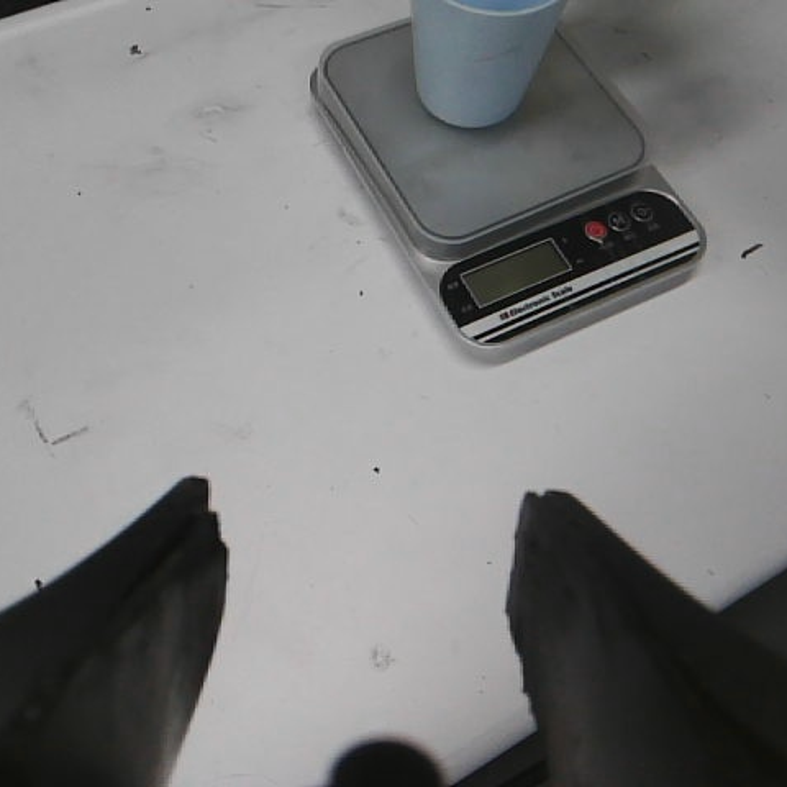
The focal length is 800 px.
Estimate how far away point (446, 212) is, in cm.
39.6
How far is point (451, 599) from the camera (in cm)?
34.7
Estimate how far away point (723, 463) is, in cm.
38.1
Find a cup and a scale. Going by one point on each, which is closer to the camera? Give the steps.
Cup: pixel (477, 48), depth ≈ 36.1 cm
Scale: pixel (536, 222), depth ≈ 40.8 cm
Depths: 36.1 < 40.8
Closer to the camera: cup
